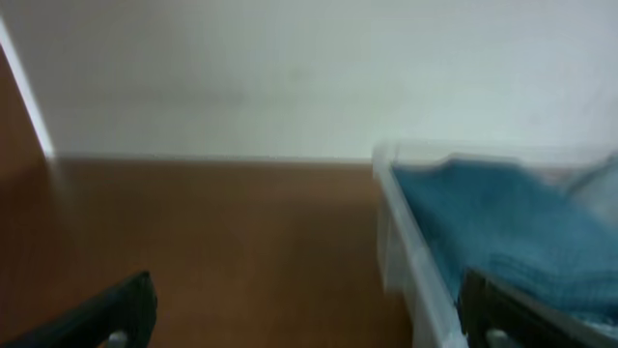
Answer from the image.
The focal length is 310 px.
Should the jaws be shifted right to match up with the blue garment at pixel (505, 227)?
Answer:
Yep
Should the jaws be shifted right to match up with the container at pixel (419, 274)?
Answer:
Yep
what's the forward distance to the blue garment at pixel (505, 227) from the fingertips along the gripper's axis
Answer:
~13.0 cm
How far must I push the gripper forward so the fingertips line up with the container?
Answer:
~6.5 cm
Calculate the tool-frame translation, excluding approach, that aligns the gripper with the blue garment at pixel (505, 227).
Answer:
Right by 15.4 cm / down by 7.2 cm
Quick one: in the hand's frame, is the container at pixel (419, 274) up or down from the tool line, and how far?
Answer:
Down by 5.7 cm
